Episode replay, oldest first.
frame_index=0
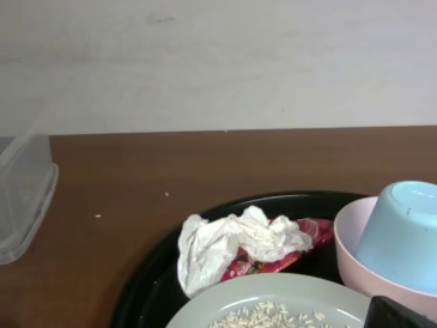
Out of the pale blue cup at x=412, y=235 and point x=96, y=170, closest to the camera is the pale blue cup at x=412, y=235.
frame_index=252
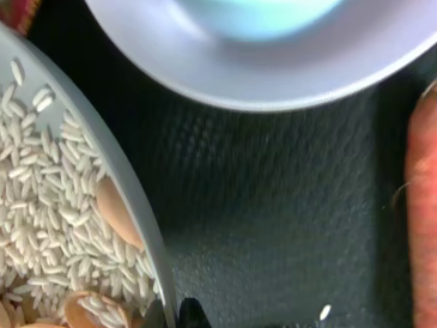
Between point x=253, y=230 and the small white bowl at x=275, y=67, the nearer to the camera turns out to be the small white bowl at x=275, y=67.
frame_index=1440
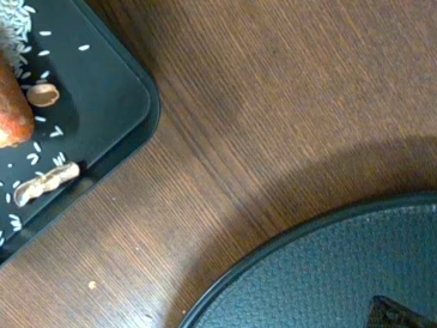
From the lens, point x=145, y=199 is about 252 millimetres away.
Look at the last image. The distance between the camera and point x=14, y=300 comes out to 262 millimetres.
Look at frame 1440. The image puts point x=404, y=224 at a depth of 258 millimetres.
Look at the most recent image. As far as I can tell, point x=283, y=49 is 239 millimetres from the camera.
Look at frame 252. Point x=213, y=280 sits 189 millimetres from the camera.
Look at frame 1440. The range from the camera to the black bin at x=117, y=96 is 235 millimetres.
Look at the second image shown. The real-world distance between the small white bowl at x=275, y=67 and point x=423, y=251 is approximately 90 millimetres.
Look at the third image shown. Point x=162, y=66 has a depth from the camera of 236 millimetres.
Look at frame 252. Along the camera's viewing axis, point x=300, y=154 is 168 millimetres out.
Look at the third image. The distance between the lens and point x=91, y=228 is 254 millimetres.
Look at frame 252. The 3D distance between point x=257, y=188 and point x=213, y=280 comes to 52 millimetres.
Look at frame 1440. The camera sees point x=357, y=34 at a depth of 239 millimetres.
